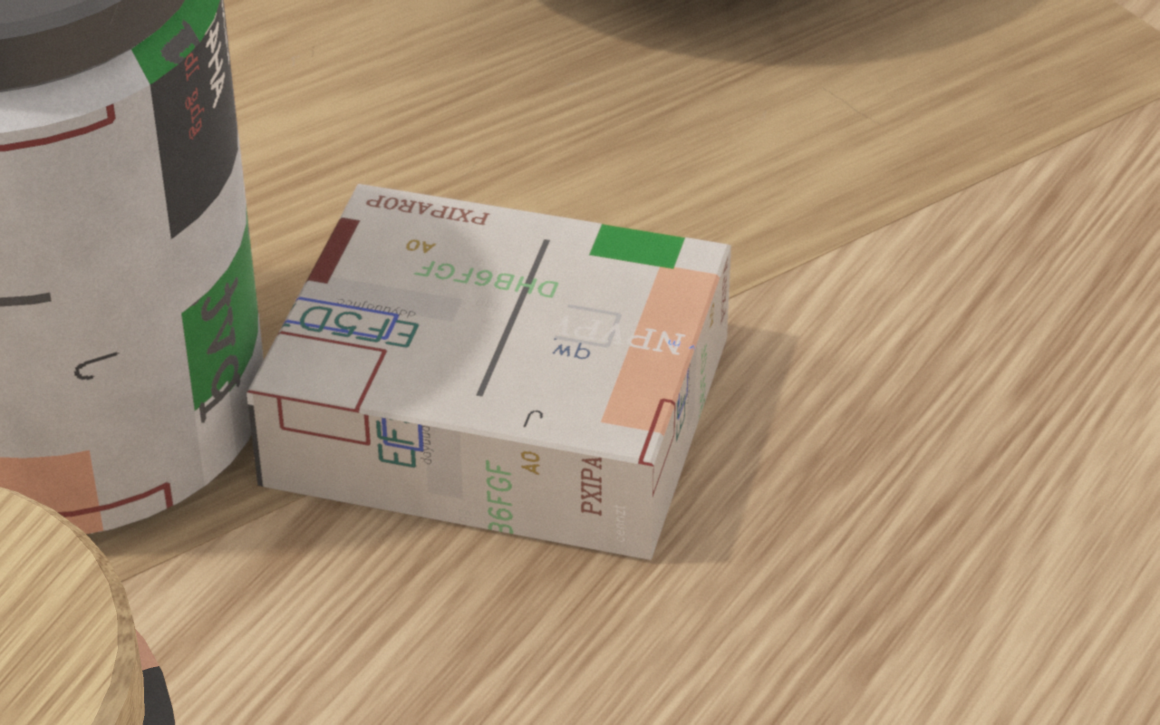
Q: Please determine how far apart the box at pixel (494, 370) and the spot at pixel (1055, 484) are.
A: About 12.6 cm.
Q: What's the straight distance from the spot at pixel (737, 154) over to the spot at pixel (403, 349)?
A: About 13.5 cm.
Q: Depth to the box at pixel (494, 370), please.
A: About 56.5 cm.
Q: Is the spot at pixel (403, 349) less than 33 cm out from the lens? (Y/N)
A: N.
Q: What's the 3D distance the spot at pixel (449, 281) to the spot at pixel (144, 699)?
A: About 24.0 cm.
